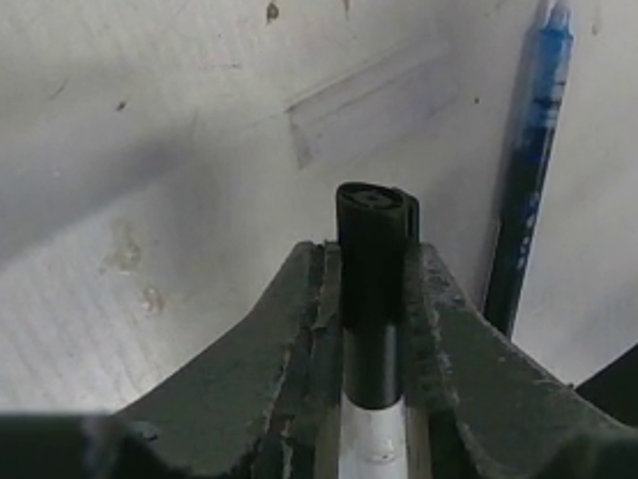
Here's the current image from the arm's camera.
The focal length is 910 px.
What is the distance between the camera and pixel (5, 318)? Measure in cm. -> 16.0
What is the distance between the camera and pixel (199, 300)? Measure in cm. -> 18.7
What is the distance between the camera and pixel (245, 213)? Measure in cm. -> 18.6
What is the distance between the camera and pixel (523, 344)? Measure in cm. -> 27.4
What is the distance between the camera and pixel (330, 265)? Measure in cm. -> 13.0
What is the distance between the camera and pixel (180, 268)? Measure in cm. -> 18.1
